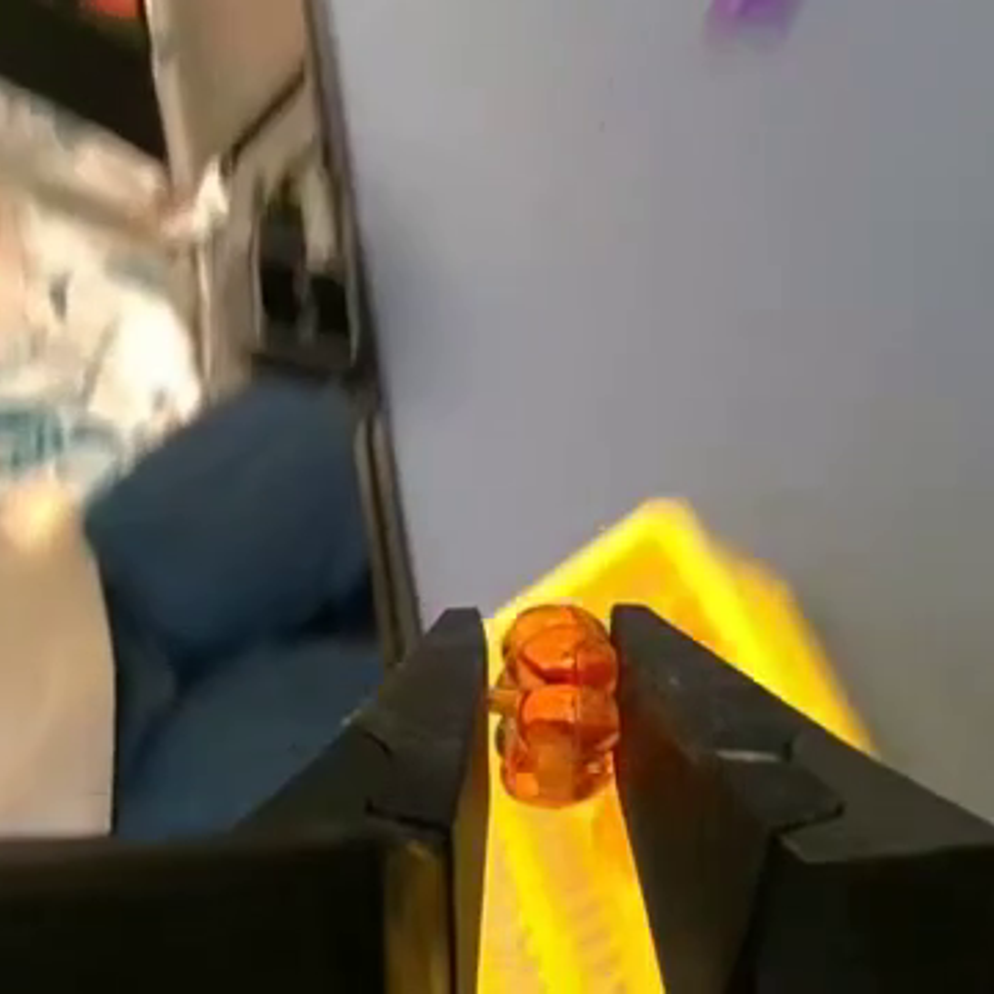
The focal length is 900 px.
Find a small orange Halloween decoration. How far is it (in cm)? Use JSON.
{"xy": [556, 688], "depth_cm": 9.7}
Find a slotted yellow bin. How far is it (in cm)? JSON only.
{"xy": [567, 929], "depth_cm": 24.6}
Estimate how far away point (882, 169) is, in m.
0.22
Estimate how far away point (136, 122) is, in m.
2.33
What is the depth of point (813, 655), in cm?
22.4
